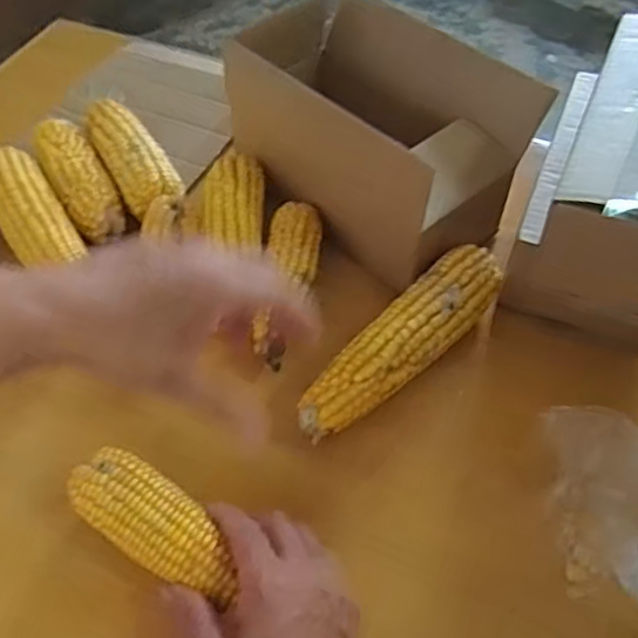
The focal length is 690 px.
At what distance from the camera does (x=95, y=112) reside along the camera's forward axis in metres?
0.586

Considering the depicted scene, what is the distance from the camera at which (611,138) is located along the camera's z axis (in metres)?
0.410

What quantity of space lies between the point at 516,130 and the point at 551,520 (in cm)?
27.3

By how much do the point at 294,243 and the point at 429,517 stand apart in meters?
0.214

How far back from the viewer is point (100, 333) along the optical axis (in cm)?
29.7

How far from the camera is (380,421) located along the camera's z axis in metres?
0.468

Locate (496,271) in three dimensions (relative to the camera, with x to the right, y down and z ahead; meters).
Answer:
(0.123, -0.033, 0.488)

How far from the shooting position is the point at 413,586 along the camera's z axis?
0.401 m

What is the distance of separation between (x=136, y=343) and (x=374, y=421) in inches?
8.32

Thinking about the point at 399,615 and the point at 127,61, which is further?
the point at 127,61

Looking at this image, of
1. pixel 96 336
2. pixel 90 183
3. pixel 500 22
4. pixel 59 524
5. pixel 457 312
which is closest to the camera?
pixel 96 336

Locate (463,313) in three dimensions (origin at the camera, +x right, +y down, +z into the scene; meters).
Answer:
(0.098, -0.004, 0.474)

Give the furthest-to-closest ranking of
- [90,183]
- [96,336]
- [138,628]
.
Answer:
[90,183]
[138,628]
[96,336]

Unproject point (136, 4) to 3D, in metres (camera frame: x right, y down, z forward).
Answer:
(-0.600, -1.035, 2.266)

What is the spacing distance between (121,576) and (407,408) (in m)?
0.209

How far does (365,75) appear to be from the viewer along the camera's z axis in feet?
1.950

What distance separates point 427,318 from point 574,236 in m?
0.107

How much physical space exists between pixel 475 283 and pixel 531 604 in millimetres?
205

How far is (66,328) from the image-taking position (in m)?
0.293

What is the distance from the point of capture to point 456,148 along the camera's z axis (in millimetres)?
508

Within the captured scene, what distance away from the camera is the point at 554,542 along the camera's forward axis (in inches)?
16.31

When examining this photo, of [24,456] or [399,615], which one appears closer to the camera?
[399,615]

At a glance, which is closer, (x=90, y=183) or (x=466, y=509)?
(x=466, y=509)
